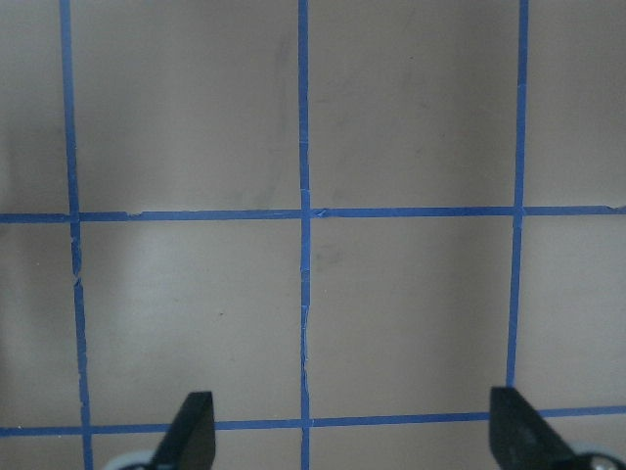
| the surface at (x=96, y=203) z-depth | 474 mm. |
| depth reading for the surface at (x=165, y=206) | 478 mm. |
| viewer distance to the surface at (x=459, y=325) | 510 mm. |
| depth to the surface at (x=429, y=123) | 483 mm. |
| the surface at (x=291, y=56) to the surface at (x=459, y=325) straight line | 343 mm. |
| distance from camera to the surface at (x=266, y=315) | 497 mm. |
| the surface at (x=255, y=370) depth value | 503 mm. |
